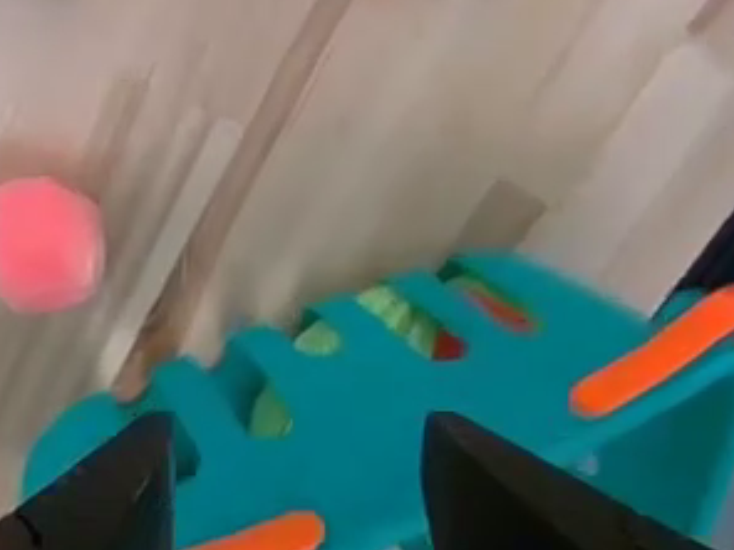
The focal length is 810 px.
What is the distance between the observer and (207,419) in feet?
0.67

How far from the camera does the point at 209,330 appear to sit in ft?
0.82

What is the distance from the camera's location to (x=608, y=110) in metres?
0.29

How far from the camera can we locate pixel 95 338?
0.750ft

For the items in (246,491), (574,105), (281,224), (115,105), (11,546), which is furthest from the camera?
(574,105)

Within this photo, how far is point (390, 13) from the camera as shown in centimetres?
22.7

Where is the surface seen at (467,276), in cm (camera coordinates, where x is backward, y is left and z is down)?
(-26.7, -3.1, 0.1)

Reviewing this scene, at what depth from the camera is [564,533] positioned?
2.91 inches

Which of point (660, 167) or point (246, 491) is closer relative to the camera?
point (246, 491)

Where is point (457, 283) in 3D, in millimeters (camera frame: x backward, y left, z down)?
(-265, -28, 3)

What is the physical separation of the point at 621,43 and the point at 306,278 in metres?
0.13

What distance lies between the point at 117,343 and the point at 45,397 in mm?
28

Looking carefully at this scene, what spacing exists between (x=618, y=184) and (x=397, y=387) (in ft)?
0.50

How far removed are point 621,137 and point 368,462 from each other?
0.577ft

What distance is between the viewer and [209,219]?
229mm

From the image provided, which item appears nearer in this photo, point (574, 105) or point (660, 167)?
point (574, 105)

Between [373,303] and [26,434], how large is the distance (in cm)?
11.5

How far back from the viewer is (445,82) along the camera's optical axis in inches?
9.80

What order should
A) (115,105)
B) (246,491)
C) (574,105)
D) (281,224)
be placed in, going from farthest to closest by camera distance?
1. (574,105)
2. (281,224)
3. (115,105)
4. (246,491)

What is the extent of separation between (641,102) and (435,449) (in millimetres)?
228

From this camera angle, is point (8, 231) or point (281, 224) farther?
point (281, 224)

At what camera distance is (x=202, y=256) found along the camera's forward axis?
0.769 ft

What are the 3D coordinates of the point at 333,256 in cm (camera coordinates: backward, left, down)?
(-26.1, 1.2, -0.6)
